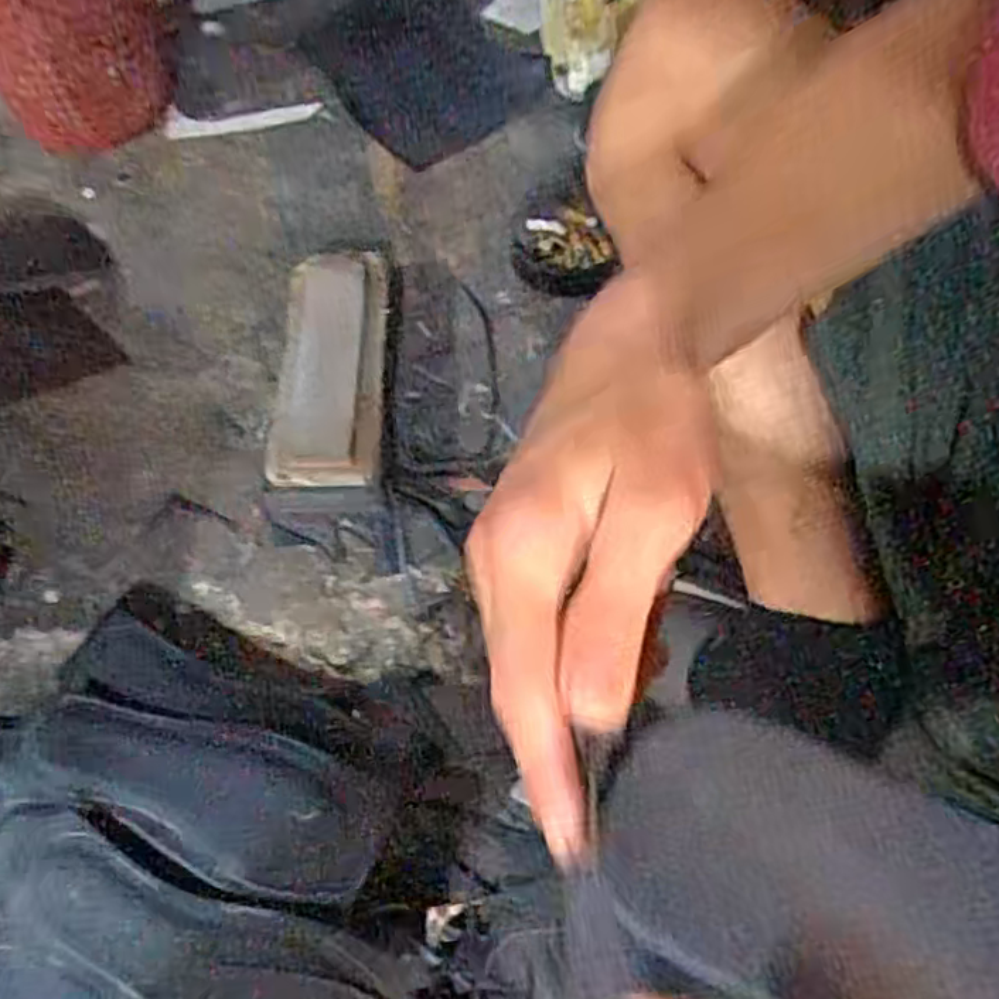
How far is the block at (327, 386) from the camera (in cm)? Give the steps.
Endpoints: (334, 252), (324, 488)
True size ≈ 19.6 cm
Size in the image = sqrt((334 - 324)^2 + (488 - 252)^2) = 236 px
Focal length ≈ 860 px
Depth = focal length * true size / size in the image = 860 * 19.6 / 236 = 71.4 cm
